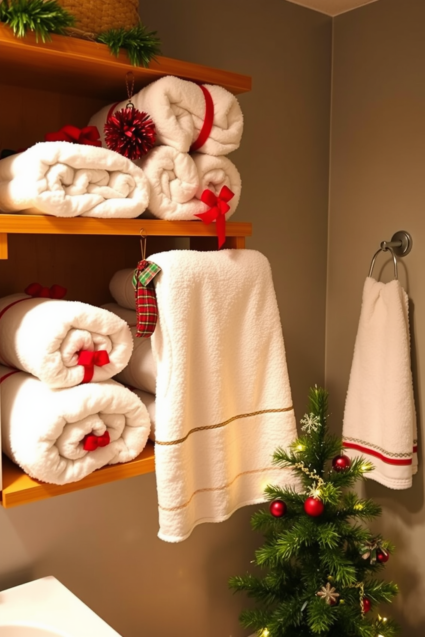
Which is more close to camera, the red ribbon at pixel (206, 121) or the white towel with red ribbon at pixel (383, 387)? The red ribbon.
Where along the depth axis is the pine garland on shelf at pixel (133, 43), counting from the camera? Around 1.52 m.
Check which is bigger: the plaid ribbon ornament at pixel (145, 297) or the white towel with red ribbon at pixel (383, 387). The white towel with red ribbon.
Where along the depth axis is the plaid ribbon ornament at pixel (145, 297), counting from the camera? Around 1.55 m.
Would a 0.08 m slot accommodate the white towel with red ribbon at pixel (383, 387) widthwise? No.
